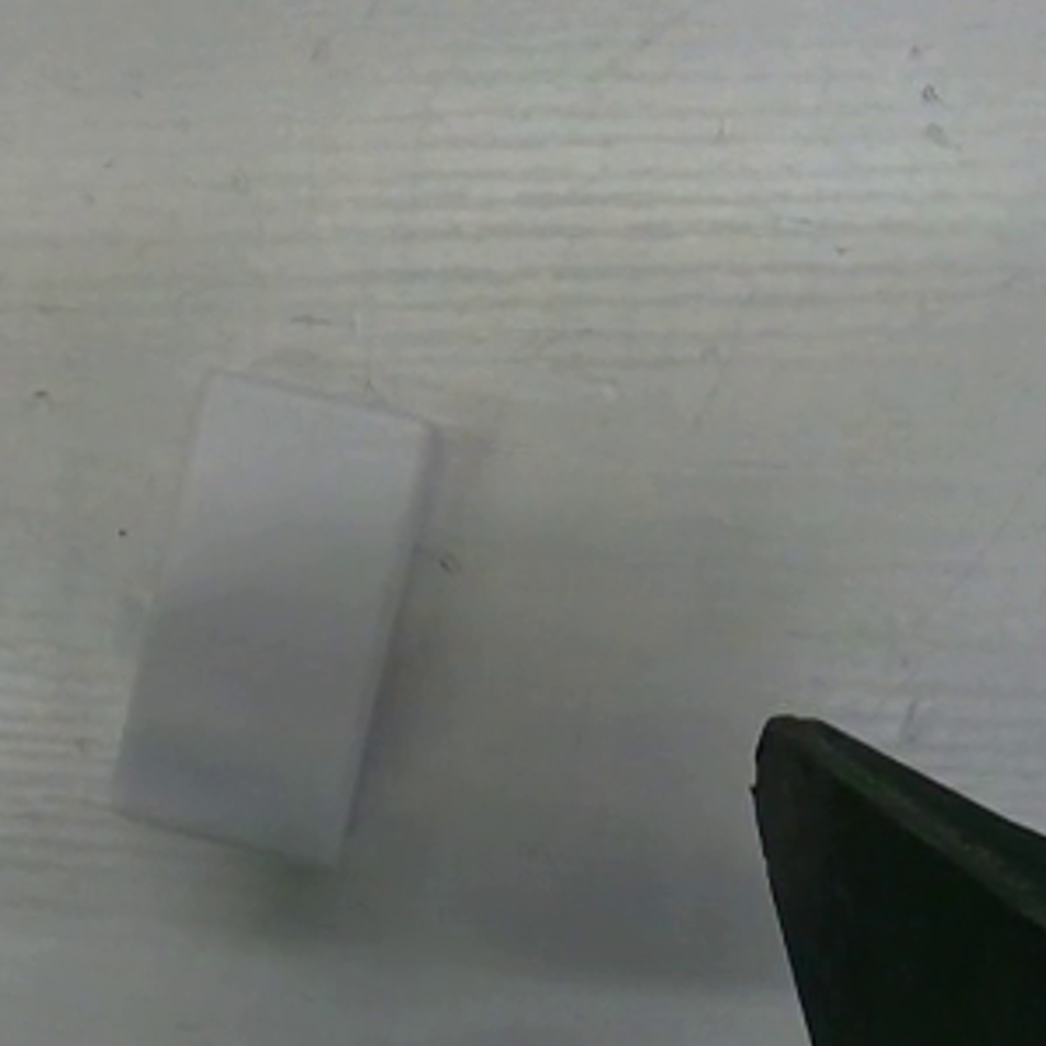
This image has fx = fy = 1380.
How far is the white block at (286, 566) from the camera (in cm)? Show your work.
Real size ≈ 5.7 cm
Edge pixels: (222, 838), (326, 399)
Size in pixels = sqrt((326 - 222)^2 + (838 - 399)^2) = 451 px
Distance = focal length * real size / size in pixels = 1380 * 5.7 / 451 = 17.4 cm
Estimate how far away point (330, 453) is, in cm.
16.7
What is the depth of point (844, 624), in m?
0.17
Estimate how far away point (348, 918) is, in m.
0.18
